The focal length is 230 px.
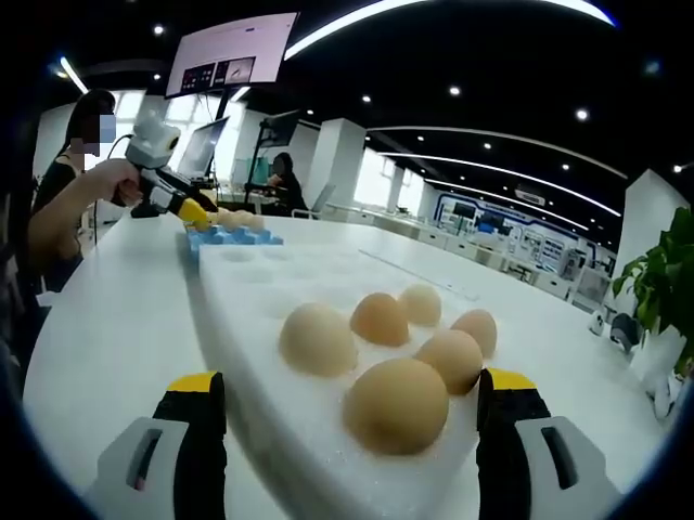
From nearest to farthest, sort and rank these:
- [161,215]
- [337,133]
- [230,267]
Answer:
1. [230,267]
2. [161,215]
3. [337,133]

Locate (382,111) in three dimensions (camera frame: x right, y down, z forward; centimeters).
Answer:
(59.6, -295.1, 350.8)

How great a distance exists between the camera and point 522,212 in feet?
16.72

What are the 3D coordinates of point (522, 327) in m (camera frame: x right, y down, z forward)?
(0.278, 0.095, 0.285)

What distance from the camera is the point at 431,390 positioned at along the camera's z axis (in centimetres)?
7.1

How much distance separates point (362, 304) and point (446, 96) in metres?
3.81

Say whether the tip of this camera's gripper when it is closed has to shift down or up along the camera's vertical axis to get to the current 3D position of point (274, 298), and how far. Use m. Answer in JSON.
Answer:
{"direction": "up", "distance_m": 0.034}

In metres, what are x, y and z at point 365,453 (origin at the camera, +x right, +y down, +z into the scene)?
(0.005, 0.065, 0.061)

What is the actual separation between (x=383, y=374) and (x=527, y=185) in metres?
6.66

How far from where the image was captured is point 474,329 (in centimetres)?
14.3

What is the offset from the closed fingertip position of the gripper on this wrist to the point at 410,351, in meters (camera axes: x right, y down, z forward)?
(0.025, -0.005, 0.002)

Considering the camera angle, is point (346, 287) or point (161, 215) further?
point (161, 215)

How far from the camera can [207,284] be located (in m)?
0.16

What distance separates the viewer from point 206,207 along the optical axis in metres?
0.30

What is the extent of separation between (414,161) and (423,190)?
2.726 ft

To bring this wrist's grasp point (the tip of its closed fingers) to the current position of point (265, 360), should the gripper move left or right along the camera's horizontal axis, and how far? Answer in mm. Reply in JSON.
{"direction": "left", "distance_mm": 52}

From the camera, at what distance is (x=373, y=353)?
0.12 metres

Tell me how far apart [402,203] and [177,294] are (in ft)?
20.26

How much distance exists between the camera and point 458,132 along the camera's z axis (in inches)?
137.79

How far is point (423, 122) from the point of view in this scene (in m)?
3.54

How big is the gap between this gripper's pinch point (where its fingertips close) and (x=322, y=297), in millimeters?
72

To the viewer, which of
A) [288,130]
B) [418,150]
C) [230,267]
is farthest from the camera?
[418,150]

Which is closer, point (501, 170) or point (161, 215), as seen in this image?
point (161, 215)

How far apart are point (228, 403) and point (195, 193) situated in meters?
0.32

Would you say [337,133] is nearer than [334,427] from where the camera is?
No

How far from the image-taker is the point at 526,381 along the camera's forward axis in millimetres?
72

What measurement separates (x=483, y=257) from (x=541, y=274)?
2.495 feet
